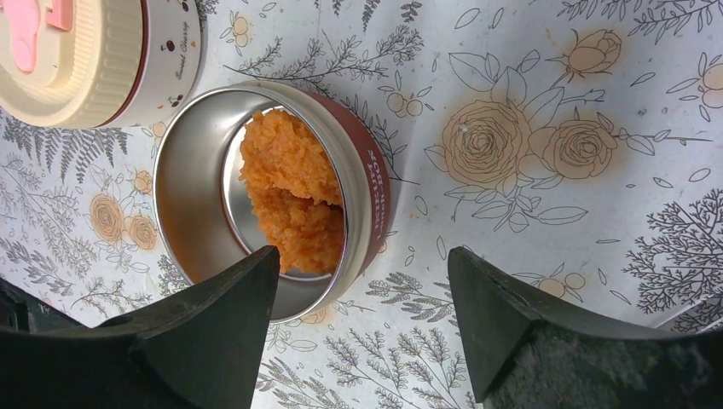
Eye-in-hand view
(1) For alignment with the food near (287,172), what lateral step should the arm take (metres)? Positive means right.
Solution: -0.035
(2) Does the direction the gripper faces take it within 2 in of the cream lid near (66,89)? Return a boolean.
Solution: False
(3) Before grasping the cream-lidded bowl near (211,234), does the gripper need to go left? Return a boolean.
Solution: True
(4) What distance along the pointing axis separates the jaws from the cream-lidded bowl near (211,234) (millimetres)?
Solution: 44
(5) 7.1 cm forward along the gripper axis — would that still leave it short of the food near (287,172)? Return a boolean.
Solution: False
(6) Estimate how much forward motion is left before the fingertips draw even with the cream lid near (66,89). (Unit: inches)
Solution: 3.4
